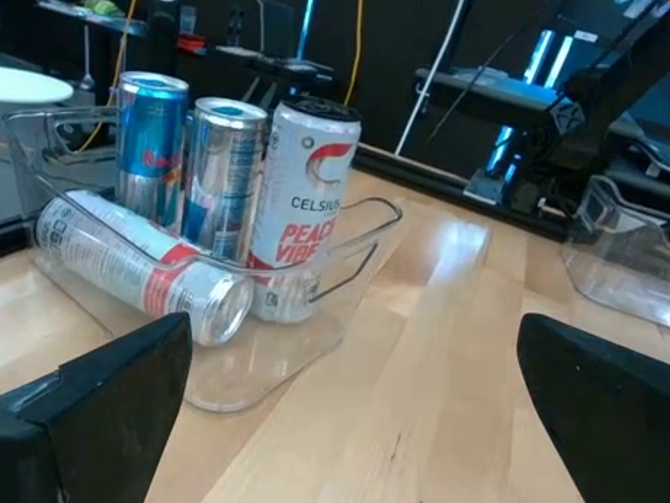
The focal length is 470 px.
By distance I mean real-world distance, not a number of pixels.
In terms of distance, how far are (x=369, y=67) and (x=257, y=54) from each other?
617 mm

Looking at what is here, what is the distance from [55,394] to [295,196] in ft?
0.793

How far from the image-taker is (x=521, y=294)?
518mm

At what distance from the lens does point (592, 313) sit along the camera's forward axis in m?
0.522

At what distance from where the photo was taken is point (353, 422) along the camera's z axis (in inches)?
11.79

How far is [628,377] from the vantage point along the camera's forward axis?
7.7 centimetres

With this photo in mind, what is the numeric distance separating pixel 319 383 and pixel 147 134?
223 mm

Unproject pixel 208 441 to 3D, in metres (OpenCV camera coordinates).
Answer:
(-0.072, 0.107, 0.259)

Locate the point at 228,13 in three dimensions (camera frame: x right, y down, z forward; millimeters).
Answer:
(-568, -1263, 2462)

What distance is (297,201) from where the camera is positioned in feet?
0.984

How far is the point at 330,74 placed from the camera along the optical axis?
2611 mm

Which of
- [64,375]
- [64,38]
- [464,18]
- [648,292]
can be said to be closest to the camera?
[64,375]

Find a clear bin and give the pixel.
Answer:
(253, 369)

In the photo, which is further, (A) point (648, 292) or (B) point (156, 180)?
(A) point (648, 292)

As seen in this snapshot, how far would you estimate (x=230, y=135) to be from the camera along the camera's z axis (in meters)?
0.327

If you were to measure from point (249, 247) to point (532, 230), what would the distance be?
503 mm

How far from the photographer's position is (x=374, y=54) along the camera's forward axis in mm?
2578

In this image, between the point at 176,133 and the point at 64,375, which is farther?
the point at 176,133
